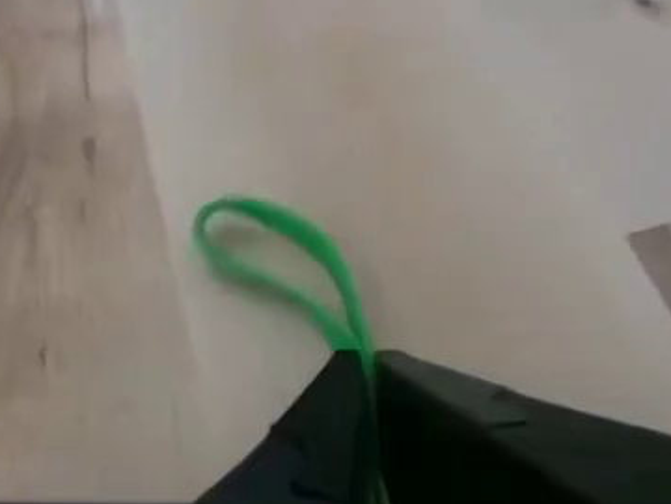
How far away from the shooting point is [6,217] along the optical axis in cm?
10.9

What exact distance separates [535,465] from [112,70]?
110 mm

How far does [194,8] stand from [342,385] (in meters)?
0.090

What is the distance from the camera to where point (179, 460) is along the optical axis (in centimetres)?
9.2

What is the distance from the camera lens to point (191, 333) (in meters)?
0.101

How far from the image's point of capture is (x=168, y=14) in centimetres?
12.9

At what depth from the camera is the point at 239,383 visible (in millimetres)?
97

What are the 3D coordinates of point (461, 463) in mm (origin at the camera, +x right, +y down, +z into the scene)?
(14, 23, 67)

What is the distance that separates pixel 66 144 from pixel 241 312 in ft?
0.163

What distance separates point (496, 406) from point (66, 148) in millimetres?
92

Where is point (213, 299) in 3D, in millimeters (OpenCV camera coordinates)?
(-21, 8, 103)

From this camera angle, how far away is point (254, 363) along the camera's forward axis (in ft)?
0.324

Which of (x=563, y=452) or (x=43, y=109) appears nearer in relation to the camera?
(x=563, y=452)

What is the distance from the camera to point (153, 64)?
12.4 centimetres

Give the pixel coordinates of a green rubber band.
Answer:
(286,260)

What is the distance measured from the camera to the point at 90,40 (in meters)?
0.127
